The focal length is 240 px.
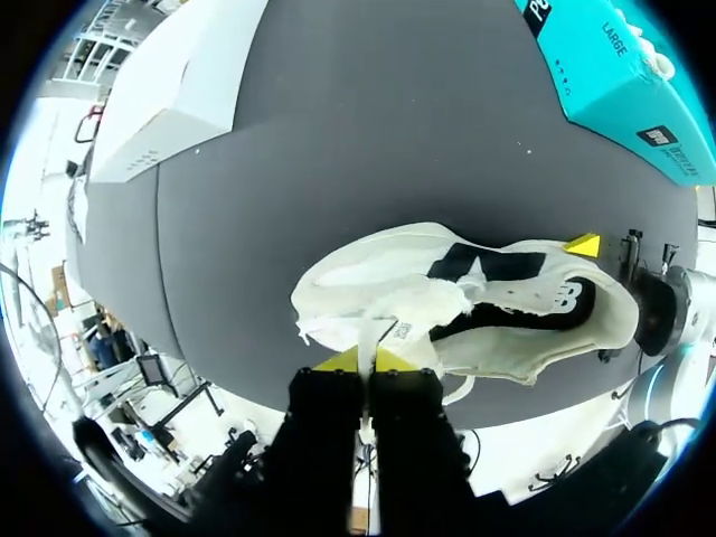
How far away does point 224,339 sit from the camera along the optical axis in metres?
0.28

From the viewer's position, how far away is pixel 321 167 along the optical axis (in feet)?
0.70

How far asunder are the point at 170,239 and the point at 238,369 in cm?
22.5

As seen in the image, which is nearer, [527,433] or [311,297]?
[311,297]

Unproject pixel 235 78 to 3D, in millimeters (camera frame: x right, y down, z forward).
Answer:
(-163, -234, 197)

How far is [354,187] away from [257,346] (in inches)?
8.93

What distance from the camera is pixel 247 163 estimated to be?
0.746ft

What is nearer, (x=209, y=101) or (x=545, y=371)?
(x=209, y=101)

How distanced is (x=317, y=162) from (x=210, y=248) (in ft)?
0.58

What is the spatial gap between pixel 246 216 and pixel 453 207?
0.22 m

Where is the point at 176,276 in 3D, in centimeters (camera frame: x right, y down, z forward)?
(-29.3, 2.2, 28.2)

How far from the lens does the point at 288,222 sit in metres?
0.23

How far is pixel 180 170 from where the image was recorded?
247 mm

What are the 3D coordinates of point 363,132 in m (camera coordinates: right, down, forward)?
(0.000, -0.125, 0.202)

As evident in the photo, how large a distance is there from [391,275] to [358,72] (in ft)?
0.70

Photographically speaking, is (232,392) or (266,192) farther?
(232,392)

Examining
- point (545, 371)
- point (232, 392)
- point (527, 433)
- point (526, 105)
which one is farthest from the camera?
point (527, 433)

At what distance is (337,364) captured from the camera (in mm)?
97

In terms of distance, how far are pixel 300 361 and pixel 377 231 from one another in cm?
18.0

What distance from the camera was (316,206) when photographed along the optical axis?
223mm

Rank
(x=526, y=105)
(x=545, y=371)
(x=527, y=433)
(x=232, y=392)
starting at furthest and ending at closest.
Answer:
(x=527, y=433), (x=232, y=392), (x=545, y=371), (x=526, y=105)

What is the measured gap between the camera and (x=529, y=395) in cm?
21.9

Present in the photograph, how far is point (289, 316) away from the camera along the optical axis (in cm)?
25.1
